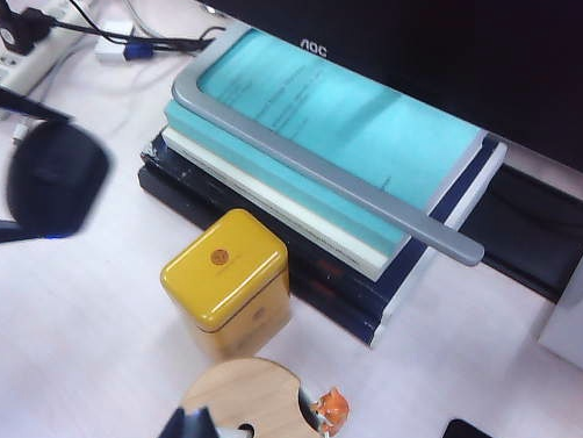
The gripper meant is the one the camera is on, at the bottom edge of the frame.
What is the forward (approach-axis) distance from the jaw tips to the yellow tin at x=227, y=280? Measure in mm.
225
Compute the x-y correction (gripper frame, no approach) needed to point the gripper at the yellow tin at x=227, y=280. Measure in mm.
5 left, 150 down
